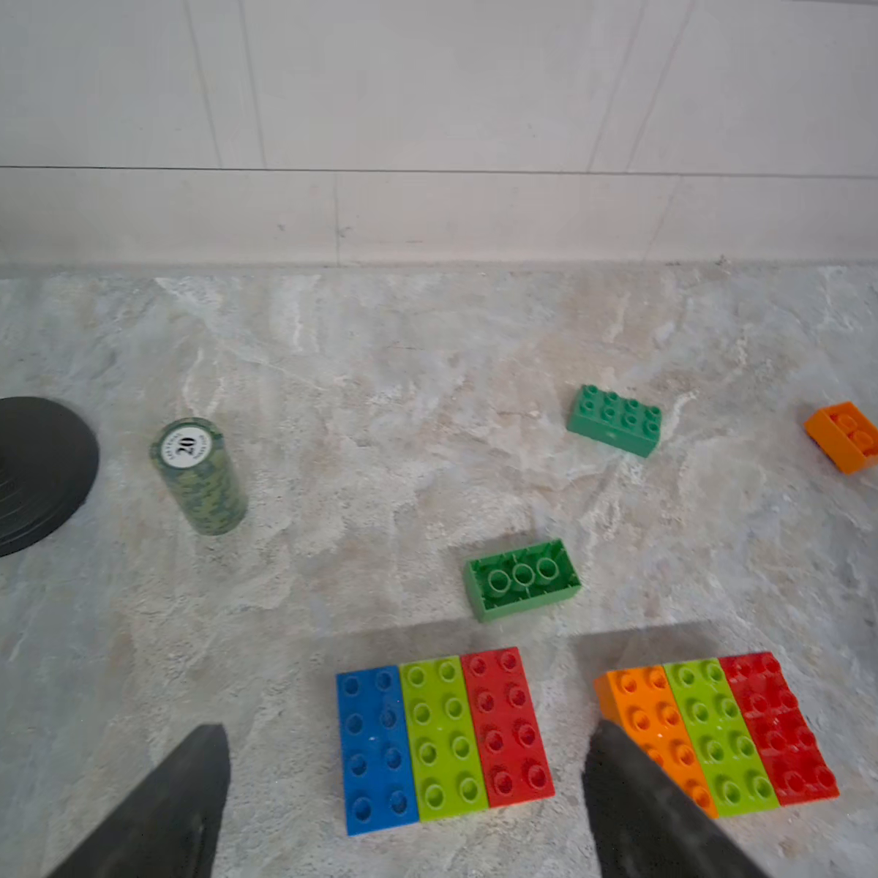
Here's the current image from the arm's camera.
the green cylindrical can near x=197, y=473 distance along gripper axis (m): 0.171
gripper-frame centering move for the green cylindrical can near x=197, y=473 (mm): 113 to the left / 38 down
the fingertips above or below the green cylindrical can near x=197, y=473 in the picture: below
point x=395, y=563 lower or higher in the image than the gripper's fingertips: higher
